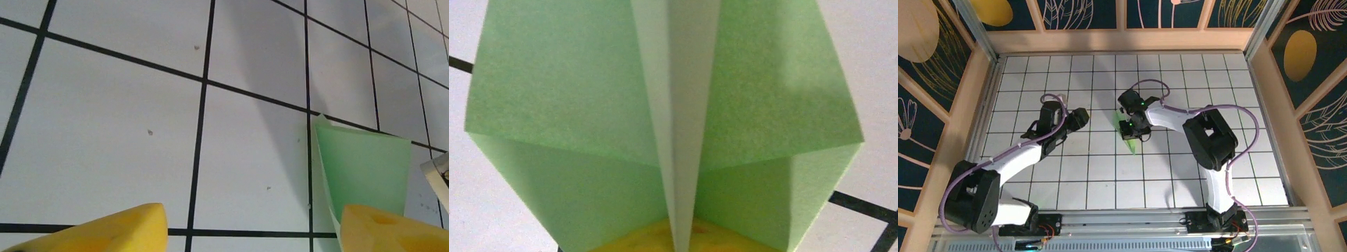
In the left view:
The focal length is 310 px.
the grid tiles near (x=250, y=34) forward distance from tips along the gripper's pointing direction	18.7 cm
